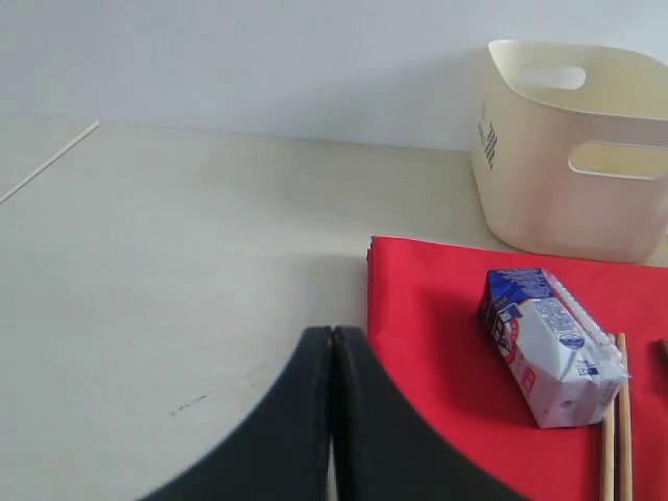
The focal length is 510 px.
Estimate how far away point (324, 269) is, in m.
0.46
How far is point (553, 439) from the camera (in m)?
0.31
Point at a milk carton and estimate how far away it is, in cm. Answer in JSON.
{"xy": [565, 362], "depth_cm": 30.4}
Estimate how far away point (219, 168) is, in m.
0.61
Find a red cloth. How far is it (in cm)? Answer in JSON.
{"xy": [432, 347], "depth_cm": 36.6}
